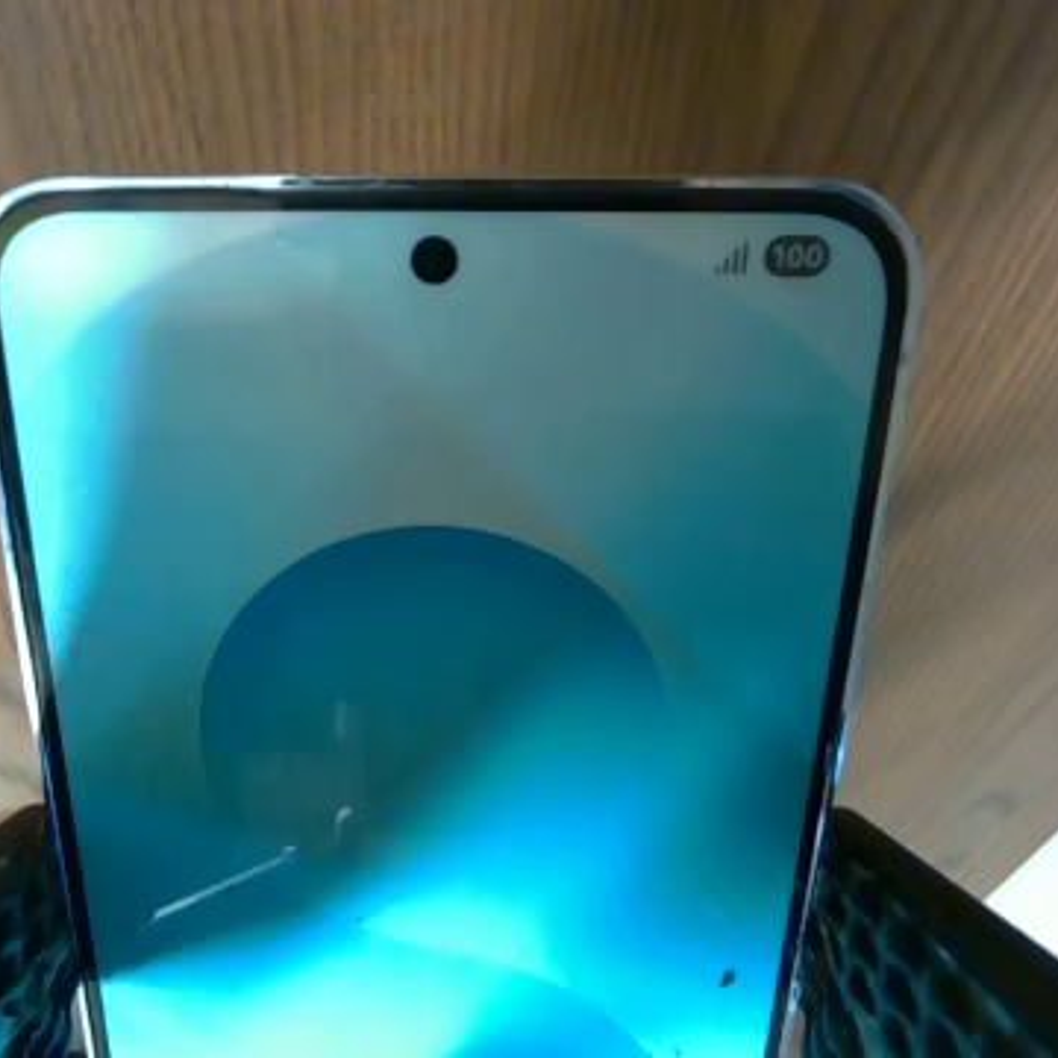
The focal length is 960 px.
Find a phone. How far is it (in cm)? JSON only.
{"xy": [448, 436], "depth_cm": 7.4}
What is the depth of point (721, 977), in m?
0.09
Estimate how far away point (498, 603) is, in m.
0.08
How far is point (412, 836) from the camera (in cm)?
8.6
